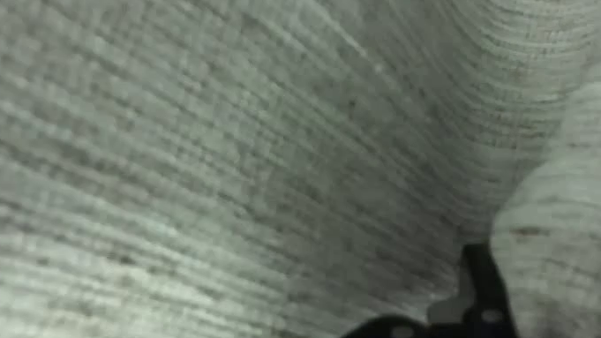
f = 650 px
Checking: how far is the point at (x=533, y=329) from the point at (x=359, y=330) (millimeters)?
Going straight from the point at (x=533, y=329) to the point at (x=359, y=330) covers 34 mm.
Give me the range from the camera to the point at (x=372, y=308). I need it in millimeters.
The range from the camera to the point at (x=372, y=308) is 173 mm.
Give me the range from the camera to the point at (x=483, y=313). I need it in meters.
In camera coordinates, the point at (x=483, y=313) has a depth of 0.123 m.
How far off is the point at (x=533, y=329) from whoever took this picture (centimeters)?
From where the picture was taken, the point at (x=533, y=329) is about 12.0 cm away.
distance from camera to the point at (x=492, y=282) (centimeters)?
The camera sees the point at (x=492, y=282) at a depth of 13.5 cm.
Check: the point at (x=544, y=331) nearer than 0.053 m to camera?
No
